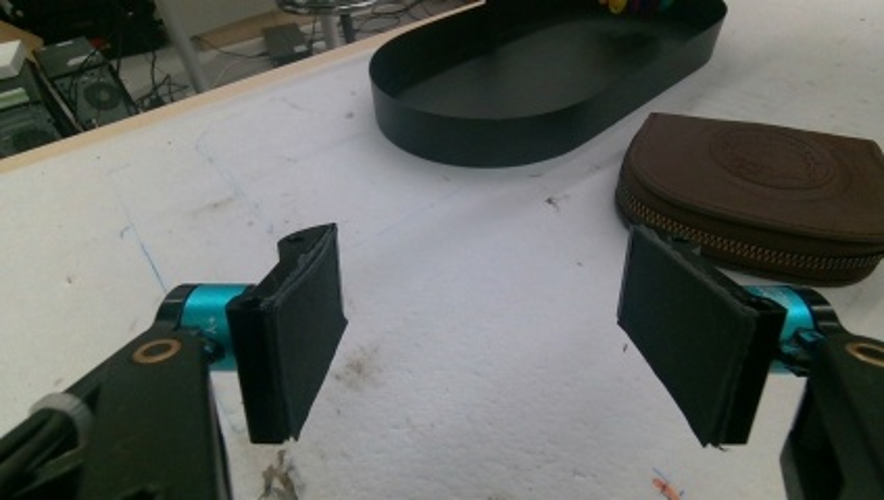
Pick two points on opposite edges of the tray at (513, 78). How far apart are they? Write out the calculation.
Actual size: about 20.0 cm
Opposite edges: (372, 83), (672, 83)
Size in the image = 672 - 372 = 300 px
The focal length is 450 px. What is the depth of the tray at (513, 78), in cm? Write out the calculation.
Depth = focal length * actual size / size in the image = 450 * 20.0 / 300 = 30.0 cm
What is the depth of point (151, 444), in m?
0.05
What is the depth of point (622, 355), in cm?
16.5
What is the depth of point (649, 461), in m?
0.14
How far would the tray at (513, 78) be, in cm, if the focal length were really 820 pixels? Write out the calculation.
Depth = focal length * actual size / size in the image = 820 * 20.0 / 300 = 54.7 cm
